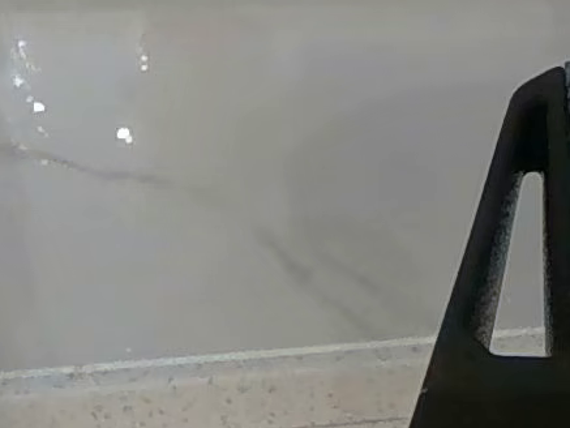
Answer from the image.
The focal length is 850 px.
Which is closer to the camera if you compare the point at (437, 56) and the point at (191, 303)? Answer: The point at (437, 56) is the nearer one.
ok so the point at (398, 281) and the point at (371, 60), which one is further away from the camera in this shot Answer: The point at (398, 281) lies farther out.
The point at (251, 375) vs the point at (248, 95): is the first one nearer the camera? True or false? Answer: false
